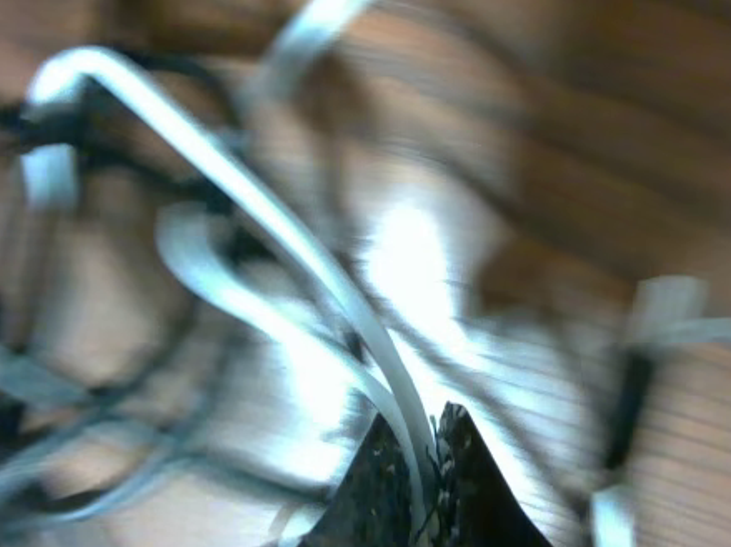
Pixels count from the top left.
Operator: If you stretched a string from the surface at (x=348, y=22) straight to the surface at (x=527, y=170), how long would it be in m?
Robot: The estimated distance from the surface at (x=527, y=170) to the surface at (x=348, y=22) is 0.046 meters.
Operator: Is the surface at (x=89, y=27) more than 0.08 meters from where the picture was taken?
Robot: yes
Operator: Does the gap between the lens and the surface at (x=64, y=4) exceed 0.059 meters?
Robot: yes
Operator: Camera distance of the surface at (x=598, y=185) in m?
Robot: The picture puts the surface at (x=598, y=185) at a depth of 0.101 meters.
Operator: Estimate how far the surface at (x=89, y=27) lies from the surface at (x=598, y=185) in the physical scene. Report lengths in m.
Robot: distance from the surface at (x=598, y=185) to the surface at (x=89, y=27) is roughly 0.118 meters
